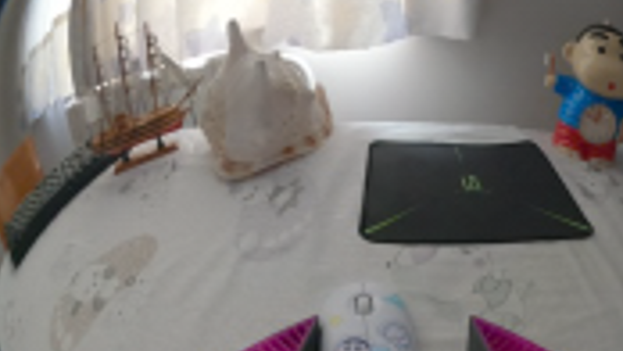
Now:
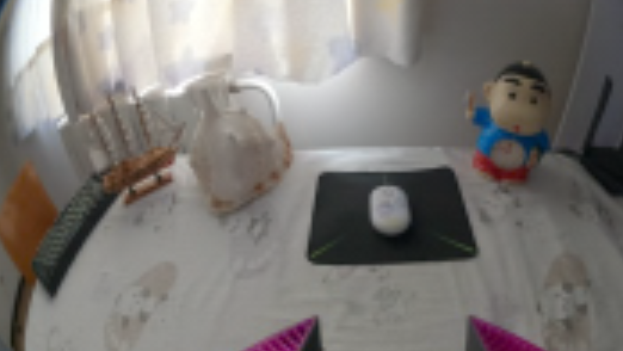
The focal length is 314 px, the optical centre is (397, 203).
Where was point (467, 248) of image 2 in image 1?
[581, 227]
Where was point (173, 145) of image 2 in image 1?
[184, 103]
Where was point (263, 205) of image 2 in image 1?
[292, 172]
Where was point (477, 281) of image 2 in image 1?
[604, 265]
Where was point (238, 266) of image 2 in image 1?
[248, 243]
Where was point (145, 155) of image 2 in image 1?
[147, 114]
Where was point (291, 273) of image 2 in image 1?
[334, 255]
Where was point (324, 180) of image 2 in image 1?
[377, 150]
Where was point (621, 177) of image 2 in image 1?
out of view
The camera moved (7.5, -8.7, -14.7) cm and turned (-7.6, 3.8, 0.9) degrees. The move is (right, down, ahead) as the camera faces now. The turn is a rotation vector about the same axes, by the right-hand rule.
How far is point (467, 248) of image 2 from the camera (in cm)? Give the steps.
Match in image 1: (581, 227)
Lens distortion: too large to triangulate
Depth by eye: about 46.2 cm
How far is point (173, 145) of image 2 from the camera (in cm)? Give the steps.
Match in image 1: (184, 103)
Lens distortion: too large to triangulate
Depth by eye: about 49.6 cm
